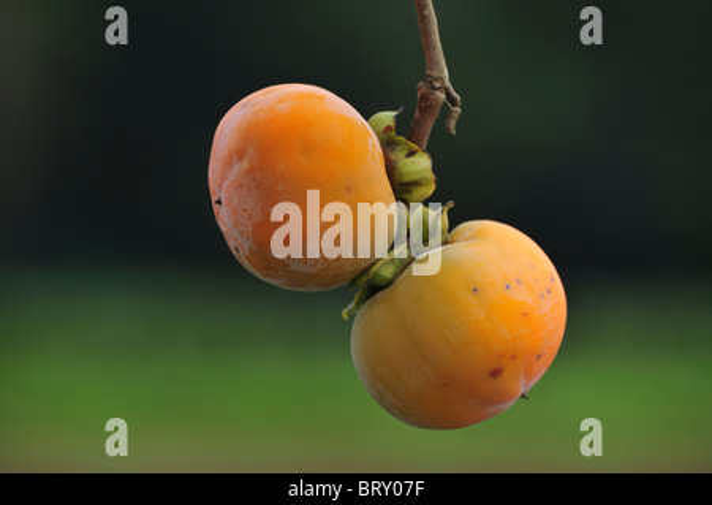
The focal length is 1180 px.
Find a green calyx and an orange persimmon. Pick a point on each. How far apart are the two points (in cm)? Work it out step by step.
Green calyx: at (401, 254), depth ≈ 37.4 cm
Orange persimmon: at (462, 330), depth ≈ 35.3 cm
Gap across the image ≈ 2.9 cm
Depth gap = 37.4 − 35.3 = 2.1 cm
Total distance = √(gap across the image² + depth gap²) = √(2.9² + 2.1²) = 3.6 cm
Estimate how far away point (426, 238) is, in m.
0.381
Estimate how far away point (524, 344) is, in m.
0.358
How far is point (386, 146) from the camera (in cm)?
35.1
